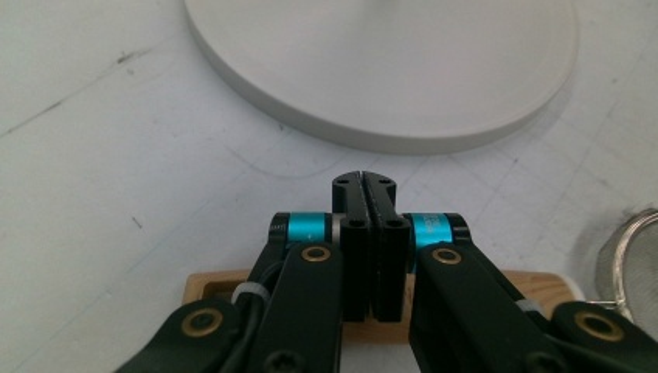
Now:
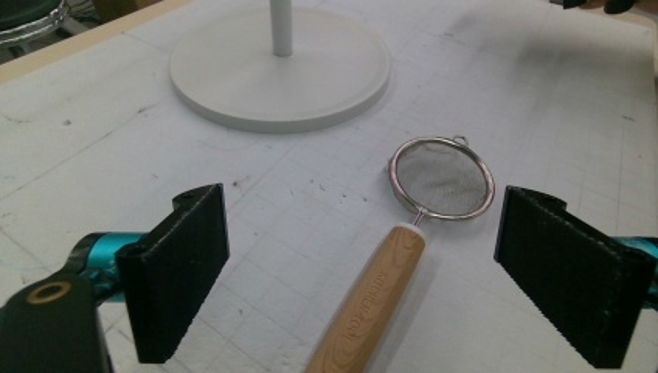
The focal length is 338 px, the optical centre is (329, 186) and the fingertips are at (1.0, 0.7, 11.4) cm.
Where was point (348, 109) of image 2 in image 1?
[501, 126]
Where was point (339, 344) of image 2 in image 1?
out of view
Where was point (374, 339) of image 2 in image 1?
out of view
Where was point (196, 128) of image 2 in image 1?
[223, 115]
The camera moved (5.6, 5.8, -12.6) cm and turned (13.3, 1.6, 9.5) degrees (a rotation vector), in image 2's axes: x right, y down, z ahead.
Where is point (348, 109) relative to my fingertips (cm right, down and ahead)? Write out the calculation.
In image 1: (501, 126)
Lens distortion: small
Corrected for the turn = (501, 126) rotated by (-13.3, -1.6, -9.5) degrees = (480, 179)
Parallax in x = 480 - 348 = 132 px
Pixels from centre = 480 - 329 = 151 px
Depth = (focal length * move right - pixels from centre * move ahead) / parallax = (338 * 5.6 - 151 * (-12.6)) / 132 = (1892.8 - (-1902.6)) / 132 = 3795.4 / 132 = 28.8 cm
Right of the camera = (x - centre x) * depth / focal length = (348 - 329) * 28.8 / 338 = 1.6 cm
Down from the camera = (y - centre y) * depth / focal length = (109 - 186) * 28.8 / 338 = -6.6 cm
From the fingertips = (right, down, depth) - fingertips = (1.6, -6.6, 28.8) - (1.0, 0.7, 11.4) = (0.6, -7.3, 17.4) cm
Between the fingers? no
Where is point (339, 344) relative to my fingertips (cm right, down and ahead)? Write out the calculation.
In image 1: out of view, so can't triangulate
Estimated depth ~ 15.5 cm
Right of the camera = (x - centre x) * depth / focal length = (339 - 329) * 15.5 / 338 = 0.5 cm
Down from the camera = (y - centre y) * depth / focal length = (344 - 186) * 15.5 / 338 = 7.2 cm
From the fingertips = (right, down, depth) - fingertips = (0.5, 7.2, 15.5) - (1.0, 0.7, 11.4) = (-0.5, 6.5, 4.1) cm
Between the fingers? no
